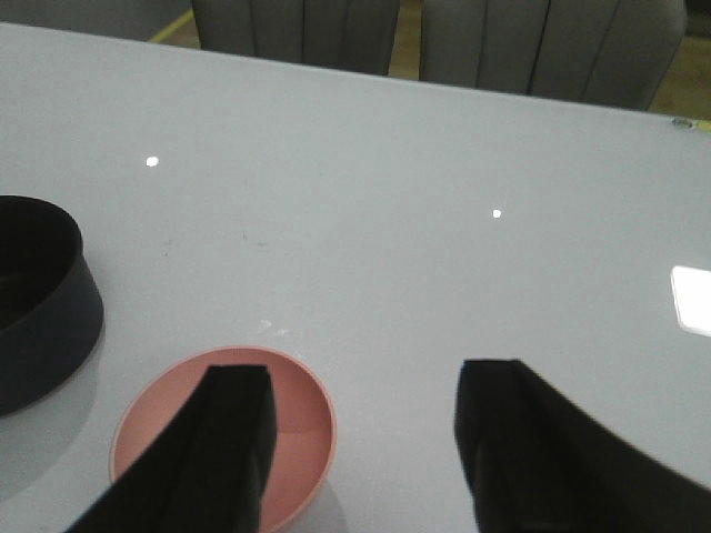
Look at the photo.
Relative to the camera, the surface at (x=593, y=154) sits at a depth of 69.5 cm.
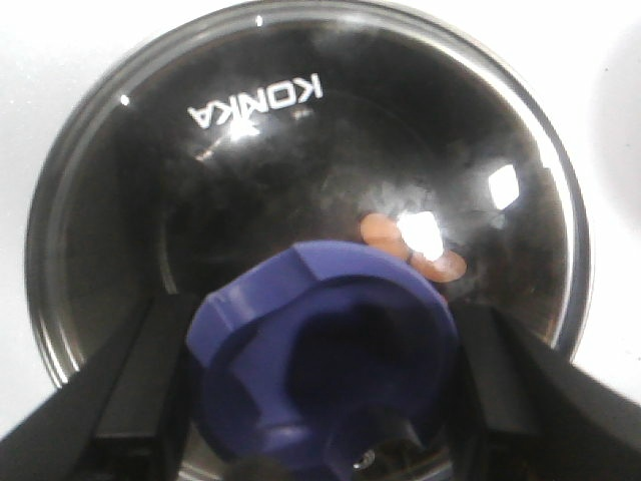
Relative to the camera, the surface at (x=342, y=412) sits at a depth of 10.3 cm.
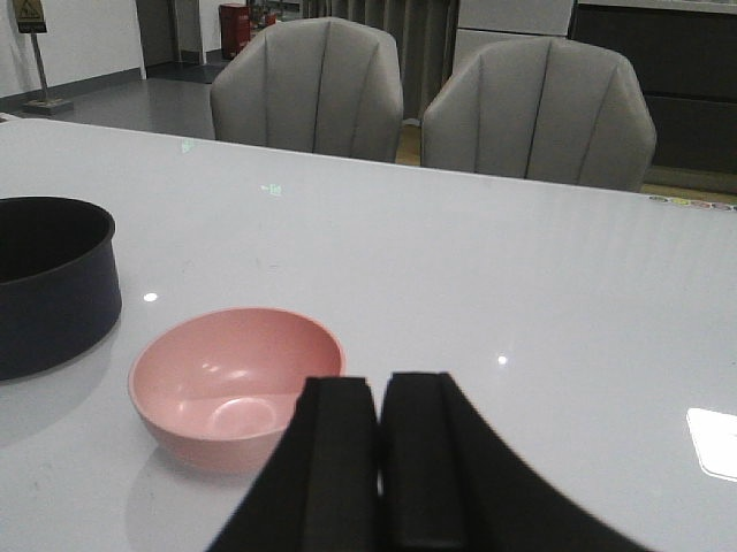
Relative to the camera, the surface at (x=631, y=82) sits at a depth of 117.7 cm.
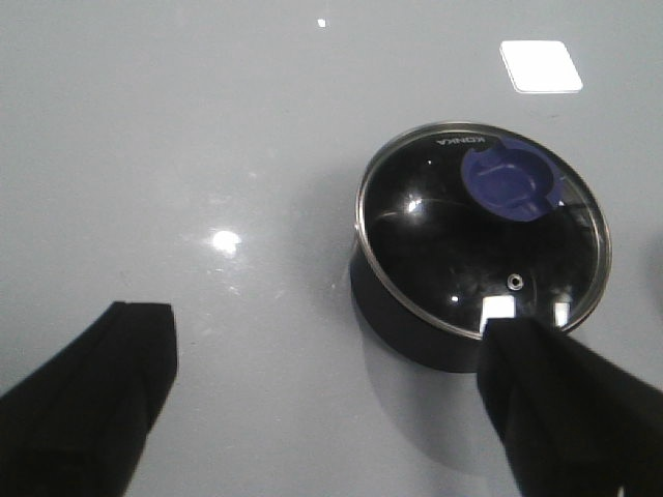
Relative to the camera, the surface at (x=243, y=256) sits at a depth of 41.3 cm.
